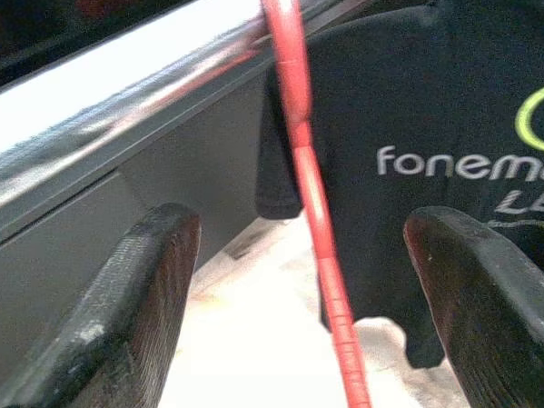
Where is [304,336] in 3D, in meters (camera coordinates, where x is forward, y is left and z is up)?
(0.860, -0.075, -0.306)

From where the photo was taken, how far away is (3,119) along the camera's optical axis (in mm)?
83

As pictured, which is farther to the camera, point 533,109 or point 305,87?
point 533,109

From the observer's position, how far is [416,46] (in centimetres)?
26.1

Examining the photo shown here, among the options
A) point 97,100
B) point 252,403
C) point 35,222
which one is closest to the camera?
point 97,100

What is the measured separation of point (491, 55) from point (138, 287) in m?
0.28

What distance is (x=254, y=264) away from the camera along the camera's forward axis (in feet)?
3.32

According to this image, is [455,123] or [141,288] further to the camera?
[455,123]

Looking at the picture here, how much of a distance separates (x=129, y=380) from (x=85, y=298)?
0.049ft

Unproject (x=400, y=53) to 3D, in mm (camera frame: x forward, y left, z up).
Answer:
(267, -94, 111)

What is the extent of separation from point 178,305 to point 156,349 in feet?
0.05

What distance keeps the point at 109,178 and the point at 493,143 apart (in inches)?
18.65

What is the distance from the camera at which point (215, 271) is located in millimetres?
1021

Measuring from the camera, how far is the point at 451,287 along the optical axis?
0.08m

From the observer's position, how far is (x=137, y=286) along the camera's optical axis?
2.47 inches

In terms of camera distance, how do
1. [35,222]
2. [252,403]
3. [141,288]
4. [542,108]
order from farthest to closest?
[252,403] > [35,222] > [542,108] > [141,288]

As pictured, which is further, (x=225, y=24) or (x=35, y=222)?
(x=35, y=222)

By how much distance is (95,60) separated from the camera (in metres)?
0.09

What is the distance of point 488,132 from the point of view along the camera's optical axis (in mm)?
286

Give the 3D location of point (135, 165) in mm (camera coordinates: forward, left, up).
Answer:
(553, 202, 57)

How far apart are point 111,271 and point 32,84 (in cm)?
5.5

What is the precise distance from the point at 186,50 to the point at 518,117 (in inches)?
10.62

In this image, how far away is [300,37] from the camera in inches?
3.56
